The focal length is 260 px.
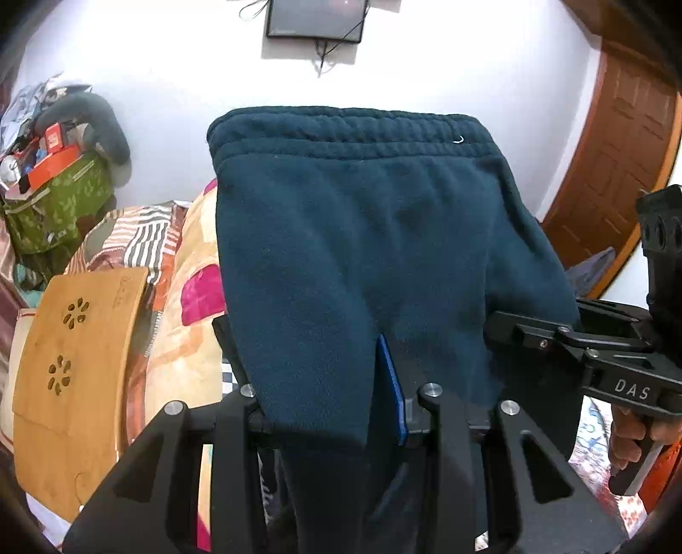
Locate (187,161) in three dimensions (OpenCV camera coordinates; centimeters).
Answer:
(-76.5, -55.6, 104.2)

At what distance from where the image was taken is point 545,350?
0.349ft

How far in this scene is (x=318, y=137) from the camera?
10.4 centimetres

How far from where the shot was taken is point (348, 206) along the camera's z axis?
0.354ft

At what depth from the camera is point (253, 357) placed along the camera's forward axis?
0.253 ft

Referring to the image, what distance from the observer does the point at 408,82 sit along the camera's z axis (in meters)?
1.010

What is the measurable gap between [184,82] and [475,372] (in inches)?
53.17

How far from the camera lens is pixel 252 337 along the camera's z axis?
3.13 inches

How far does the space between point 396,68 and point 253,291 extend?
134.2cm

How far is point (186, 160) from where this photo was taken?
1.038 metres

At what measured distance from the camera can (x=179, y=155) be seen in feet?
3.291

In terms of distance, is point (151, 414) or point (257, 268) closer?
point (257, 268)

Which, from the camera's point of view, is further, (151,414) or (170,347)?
(170,347)

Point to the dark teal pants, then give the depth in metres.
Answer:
(362,238), 0.110 metres

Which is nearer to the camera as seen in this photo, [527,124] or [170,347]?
[170,347]

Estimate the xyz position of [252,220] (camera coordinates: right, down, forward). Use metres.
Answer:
(-0.032, -0.019, 0.088)

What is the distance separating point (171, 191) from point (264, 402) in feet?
4.741
